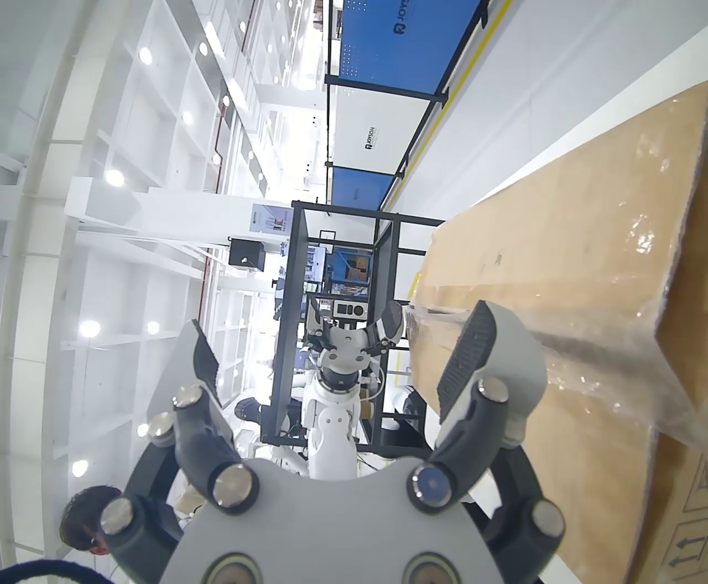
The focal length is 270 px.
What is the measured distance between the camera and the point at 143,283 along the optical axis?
3.410 meters

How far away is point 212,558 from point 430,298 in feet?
1.135

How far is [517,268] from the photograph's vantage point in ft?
0.667

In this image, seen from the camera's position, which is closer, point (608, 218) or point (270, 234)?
point (608, 218)

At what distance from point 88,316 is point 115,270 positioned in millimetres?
587

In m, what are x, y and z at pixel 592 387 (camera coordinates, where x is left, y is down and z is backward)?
(-0.133, 0.051, -0.134)

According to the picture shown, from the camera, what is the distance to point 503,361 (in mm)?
79

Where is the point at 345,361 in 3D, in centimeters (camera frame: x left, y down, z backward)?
(-0.2, 10.1, -38.3)

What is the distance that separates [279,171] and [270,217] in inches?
113.77

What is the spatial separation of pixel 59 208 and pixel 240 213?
1.631m

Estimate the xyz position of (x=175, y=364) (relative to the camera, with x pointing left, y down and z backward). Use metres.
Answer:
(0.056, 0.024, -0.089)

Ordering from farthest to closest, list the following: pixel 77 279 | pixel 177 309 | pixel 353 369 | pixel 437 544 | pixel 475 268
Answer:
pixel 177 309
pixel 77 279
pixel 353 369
pixel 475 268
pixel 437 544

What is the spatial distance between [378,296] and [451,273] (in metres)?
0.728

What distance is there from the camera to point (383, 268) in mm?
1021

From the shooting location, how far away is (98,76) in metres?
2.396

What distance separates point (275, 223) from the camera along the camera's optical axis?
309.2 cm

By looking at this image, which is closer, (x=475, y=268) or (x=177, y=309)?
(x=475, y=268)

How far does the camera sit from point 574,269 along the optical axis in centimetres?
15.2

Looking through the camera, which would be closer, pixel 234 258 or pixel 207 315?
pixel 234 258

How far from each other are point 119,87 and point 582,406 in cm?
429.9

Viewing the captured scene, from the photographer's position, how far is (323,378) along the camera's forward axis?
42.3 centimetres

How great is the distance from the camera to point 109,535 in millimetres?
55

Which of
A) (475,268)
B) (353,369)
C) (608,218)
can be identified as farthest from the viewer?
(353,369)
